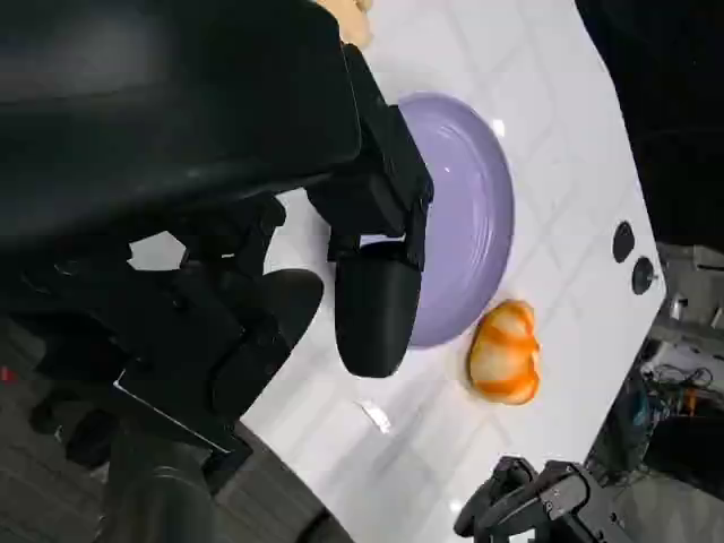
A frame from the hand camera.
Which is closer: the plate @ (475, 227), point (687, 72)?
The plate @ (475, 227).
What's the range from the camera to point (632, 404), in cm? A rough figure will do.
About 116 cm.
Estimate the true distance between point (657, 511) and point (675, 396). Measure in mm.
About 1069 mm.
